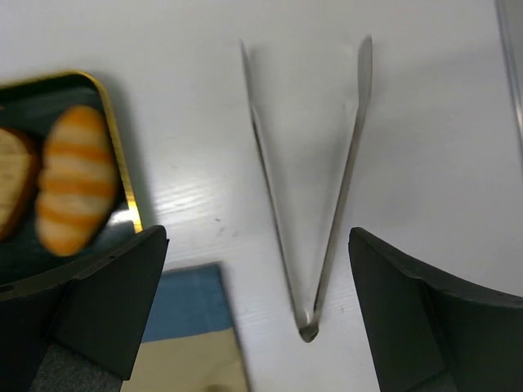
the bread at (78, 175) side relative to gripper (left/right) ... left
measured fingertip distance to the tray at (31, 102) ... 0.268 meters
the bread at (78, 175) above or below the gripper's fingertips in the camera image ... above
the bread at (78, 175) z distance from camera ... 0.262 meters
